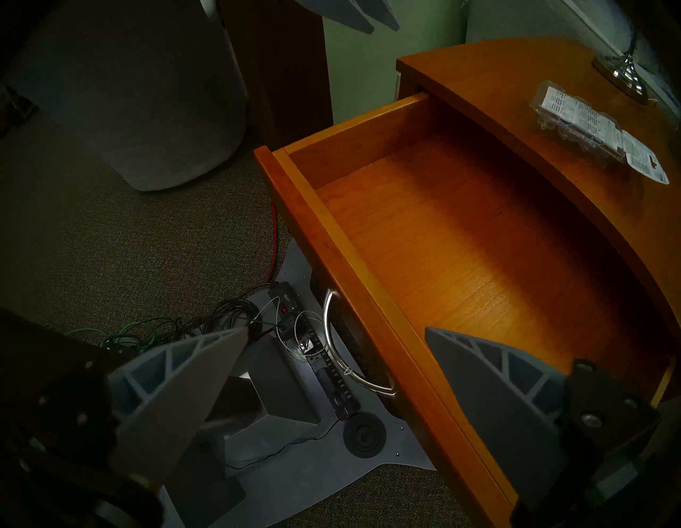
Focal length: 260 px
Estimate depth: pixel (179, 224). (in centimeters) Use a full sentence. The distance from the camera to pixel (179, 224) is 101.3 cm.
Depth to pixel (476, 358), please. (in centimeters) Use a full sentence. The camera is separated from pixel (476, 358) by 7.5 cm.
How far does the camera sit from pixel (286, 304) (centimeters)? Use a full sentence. Pixel (286, 304) is at a depth of 67.8 cm.
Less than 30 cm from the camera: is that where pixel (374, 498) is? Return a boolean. False
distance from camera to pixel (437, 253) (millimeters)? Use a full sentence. The depth of pixel (437, 253) is 299 mm.
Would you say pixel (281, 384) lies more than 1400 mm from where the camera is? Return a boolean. False
